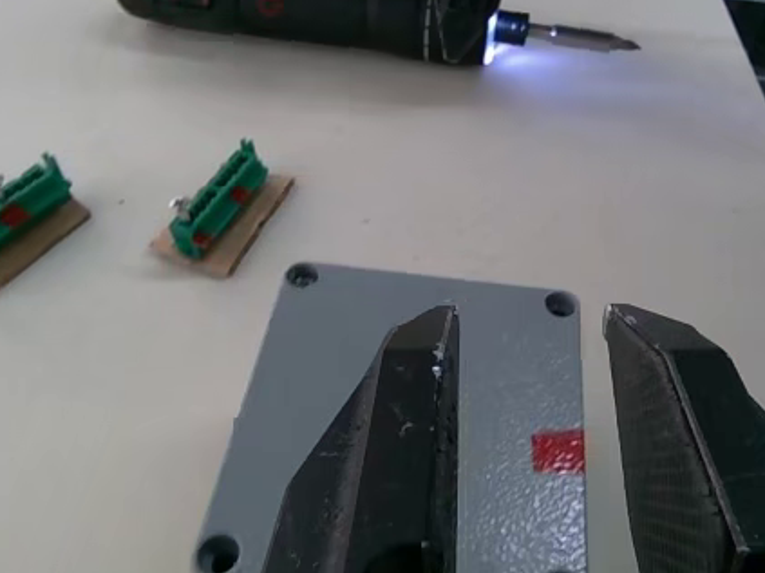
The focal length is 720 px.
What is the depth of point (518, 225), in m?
0.265
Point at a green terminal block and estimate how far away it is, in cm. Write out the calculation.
Location: (205, 217)
Edges: (174, 244), (254, 153)
Span in the image = √((254 − 174)² + (244 − 153)²) = 121 px
Physical span ≈ 4.3 cm
Depth = focal length × physical span ÷ span in the image = 720 × 4.3 ÷ 121 = 25.6 cm
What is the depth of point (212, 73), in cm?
30.7
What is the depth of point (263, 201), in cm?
25.7
